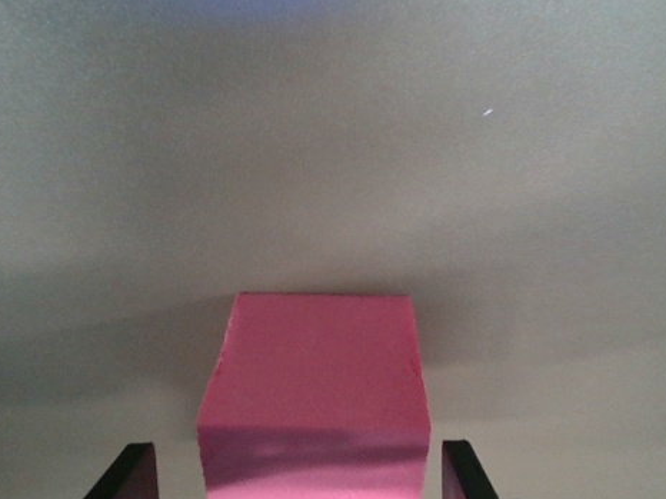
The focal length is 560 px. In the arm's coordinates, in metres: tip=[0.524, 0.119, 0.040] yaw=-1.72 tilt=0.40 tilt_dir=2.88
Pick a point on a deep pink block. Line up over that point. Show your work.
Deep pink block: pixel (315, 428)
Spot straight below the gripper: (299, 453)
Error right in the image ≈ 0.006 m
Error up in the image ≈ 0.028 m
Image right, in the arm's axes = (cos(yaw), sin(yaw)) = (cos(-1.72), sin(-1.72)) = (-0.149, -0.989)
Image up, in the arm's axes = (-sin(yaw), cos(yaw)) = (0.989, -0.149)
Move = error right · image right + error up · image up = 0.006 · (-0.149, -0.989) + 0.028 · (0.989, -0.149) = (0.027, -0.010) m
Goal = tip + move = (0.524, 0.119) + (0.027, -0.010) = (0.551, 0.109) m
Length of the move = √(0.027² + (-0.010)²) = 0.029 m
Lined up already (within 0.02 m)? 0.029 ≥ 0.02, so no
